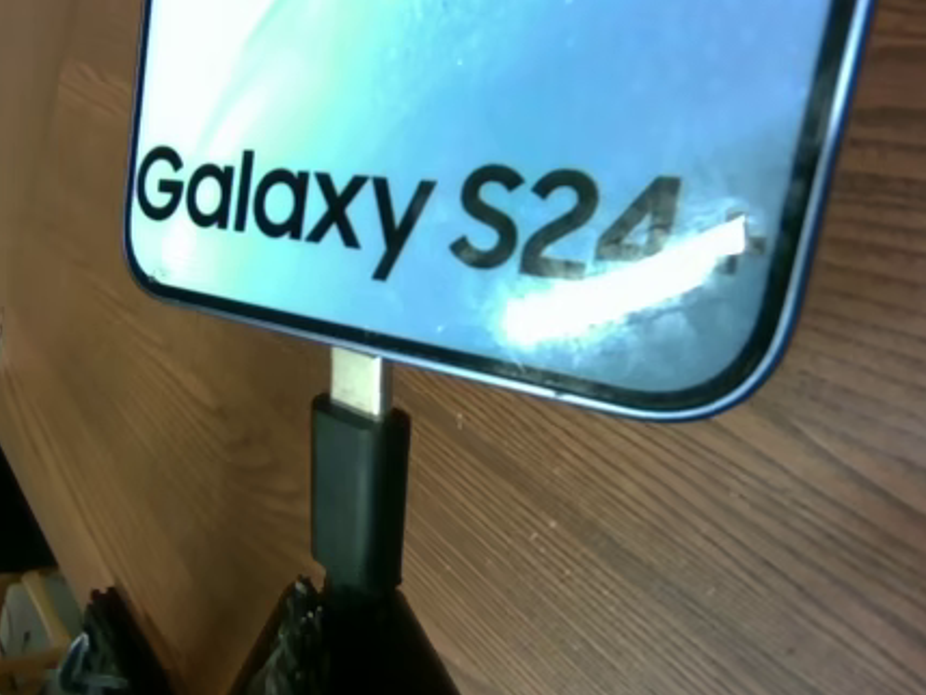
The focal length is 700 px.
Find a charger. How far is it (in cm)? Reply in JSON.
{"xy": [357, 497], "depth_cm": 8.3}
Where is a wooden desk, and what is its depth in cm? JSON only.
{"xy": [888, 516], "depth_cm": 21.3}
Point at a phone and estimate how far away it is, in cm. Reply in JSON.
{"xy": [499, 128], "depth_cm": 5.9}
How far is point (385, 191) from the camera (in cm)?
6.6
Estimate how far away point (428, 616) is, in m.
0.334
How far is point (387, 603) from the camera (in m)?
0.083
